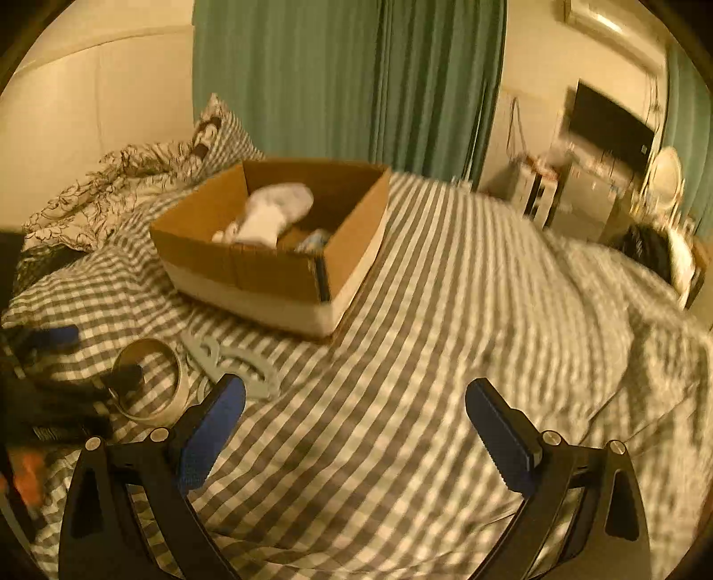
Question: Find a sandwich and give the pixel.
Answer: This photo doesn't show any sandwich.

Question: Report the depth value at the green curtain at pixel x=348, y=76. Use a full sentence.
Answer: Relative to the camera, the green curtain at pixel x=348, y=76 sits at a depth of 1349 mm.

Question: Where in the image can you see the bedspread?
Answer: x=446, y=312

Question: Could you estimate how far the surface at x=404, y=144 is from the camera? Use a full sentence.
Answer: The surface at x=404, y=144 has a depth from the camera of 1948 mm.

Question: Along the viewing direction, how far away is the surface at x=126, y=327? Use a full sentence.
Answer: Along the camera's viewing axis, the surface at x=126, y=327 is 226 mm out.

